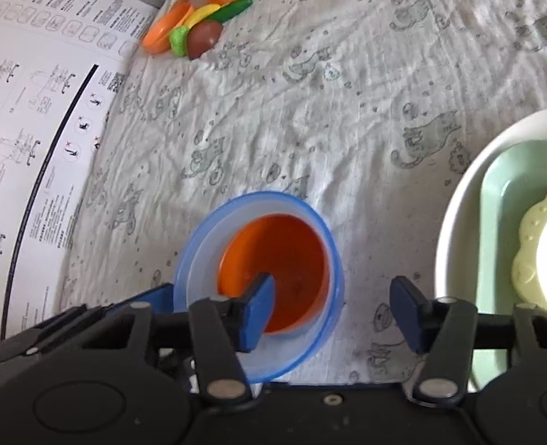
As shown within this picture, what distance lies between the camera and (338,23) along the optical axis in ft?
0.95

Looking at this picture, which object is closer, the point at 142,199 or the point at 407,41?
the point at 407,41

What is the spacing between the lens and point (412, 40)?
24.1 cm

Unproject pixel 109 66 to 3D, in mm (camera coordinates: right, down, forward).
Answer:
(-302, -265, 554)

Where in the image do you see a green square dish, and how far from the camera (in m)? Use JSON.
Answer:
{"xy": [502, 215], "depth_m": 0.160}

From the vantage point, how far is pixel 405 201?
7.92 inches

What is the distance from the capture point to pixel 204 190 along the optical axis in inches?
11.77

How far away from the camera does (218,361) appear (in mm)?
69

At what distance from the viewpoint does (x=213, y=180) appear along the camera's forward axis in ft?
0.97

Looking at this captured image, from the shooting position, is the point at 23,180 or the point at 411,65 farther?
the point at 23,180

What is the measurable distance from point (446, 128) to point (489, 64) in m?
0.06

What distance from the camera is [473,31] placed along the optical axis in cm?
21.5

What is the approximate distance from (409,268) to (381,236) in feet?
0.08

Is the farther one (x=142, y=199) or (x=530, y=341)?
(x=142, y=199)

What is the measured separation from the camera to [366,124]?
0.23m

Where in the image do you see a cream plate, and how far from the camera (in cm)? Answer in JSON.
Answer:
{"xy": [463, 206], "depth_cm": 16.6}

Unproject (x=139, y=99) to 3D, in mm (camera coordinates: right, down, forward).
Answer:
(-187, -160, 445)

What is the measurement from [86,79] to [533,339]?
0.66 metres

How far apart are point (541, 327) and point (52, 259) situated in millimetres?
538
